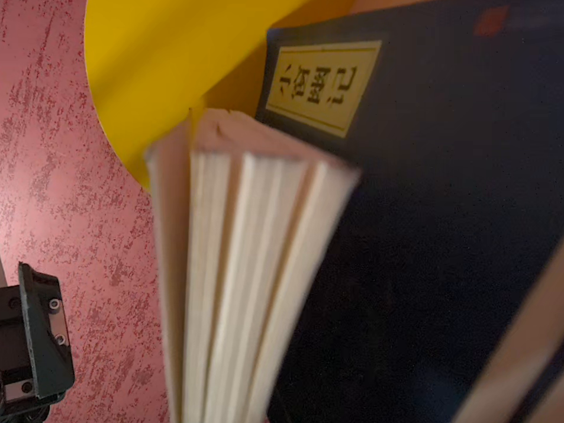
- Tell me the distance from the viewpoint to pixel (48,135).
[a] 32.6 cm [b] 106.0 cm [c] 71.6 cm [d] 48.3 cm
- [d] 48.3 cm
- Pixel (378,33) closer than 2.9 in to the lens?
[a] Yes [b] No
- [b] No
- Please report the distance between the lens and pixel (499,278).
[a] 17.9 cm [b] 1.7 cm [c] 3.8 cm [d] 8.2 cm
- [d] 8.2 cm
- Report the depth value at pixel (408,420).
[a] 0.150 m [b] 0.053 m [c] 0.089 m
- [c] 0.089 m
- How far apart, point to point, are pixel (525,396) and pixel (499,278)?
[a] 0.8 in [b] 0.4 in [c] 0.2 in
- [a] 0.8 in
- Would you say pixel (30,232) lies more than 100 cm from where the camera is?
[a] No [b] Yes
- [a] No
